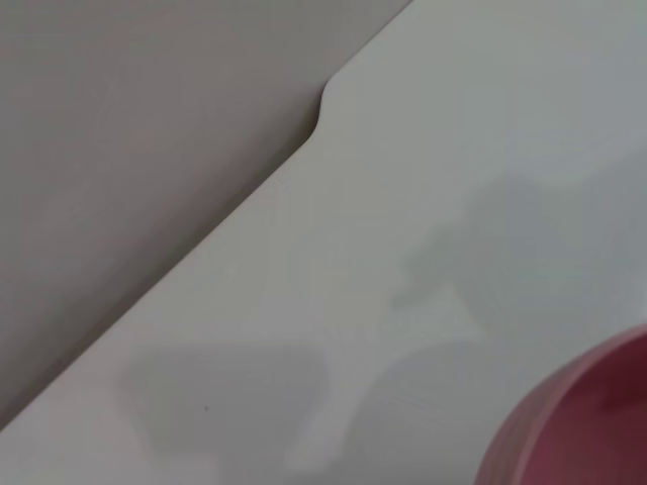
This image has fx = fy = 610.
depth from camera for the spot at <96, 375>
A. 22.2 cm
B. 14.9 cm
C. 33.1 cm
C
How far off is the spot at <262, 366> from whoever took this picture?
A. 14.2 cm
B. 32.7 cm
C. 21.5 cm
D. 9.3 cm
B
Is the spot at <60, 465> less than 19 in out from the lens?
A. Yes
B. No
A
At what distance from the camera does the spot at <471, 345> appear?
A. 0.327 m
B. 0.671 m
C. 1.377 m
A
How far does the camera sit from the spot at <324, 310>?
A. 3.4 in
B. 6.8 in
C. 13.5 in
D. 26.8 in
C
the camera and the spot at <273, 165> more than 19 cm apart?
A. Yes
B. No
A
